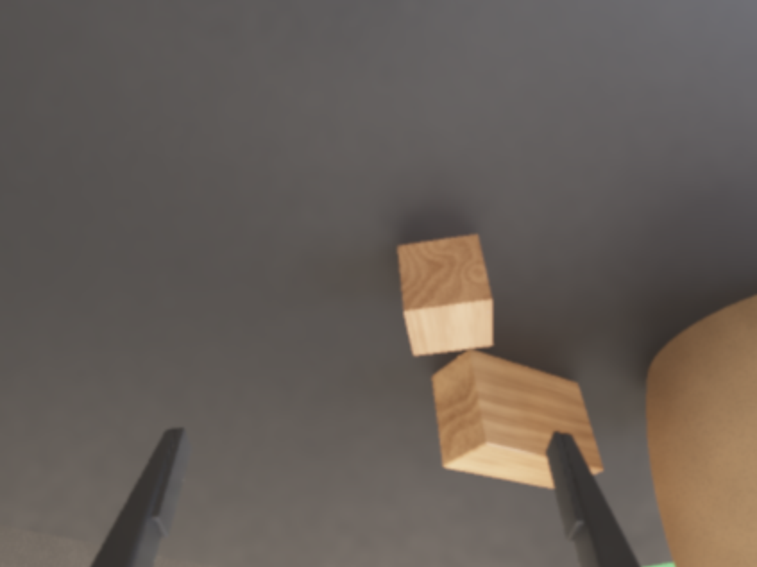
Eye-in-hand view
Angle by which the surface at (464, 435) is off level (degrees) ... 90 degrees
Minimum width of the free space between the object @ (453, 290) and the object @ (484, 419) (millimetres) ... 58 mm
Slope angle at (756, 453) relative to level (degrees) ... 85 degrees
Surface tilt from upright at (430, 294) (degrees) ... 0 degrees
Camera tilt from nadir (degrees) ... 52 degrees
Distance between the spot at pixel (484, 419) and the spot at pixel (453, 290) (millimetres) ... 95 mm
